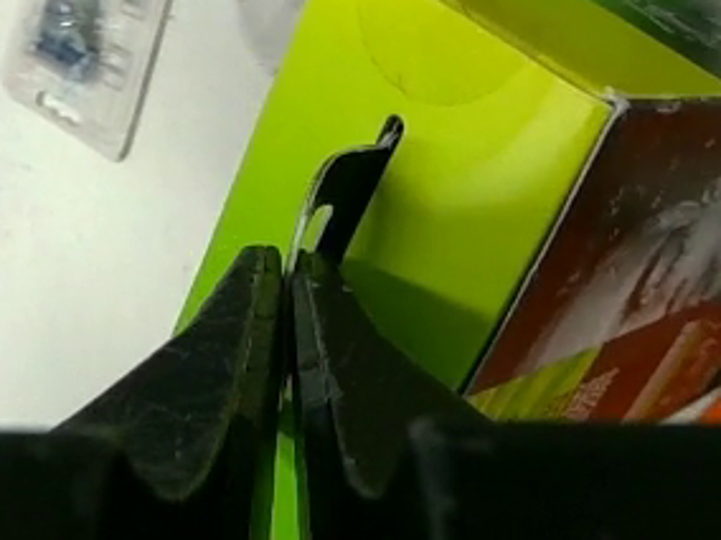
The spot at pixel (19, 328) closer than the spot at pixel (186, 257)? Format: JSON
=> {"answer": false}
Give the depth of the spot at pixel (443, 82) relative to the camera. Measure in cm. Format: JSON
=> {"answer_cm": 14}
Need the closer of the spot at pixel (410, 379) and the spot at pixel (707, 249) to the camera. Format: JSON
=> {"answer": "spot at pixel (410, 379)"}
Of the spot at pixel (189, 140) and the spot at pixel (369, 439), which lies nearer to the camera? Format: JSON
=> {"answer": "spot at pixel (369, 439)"}
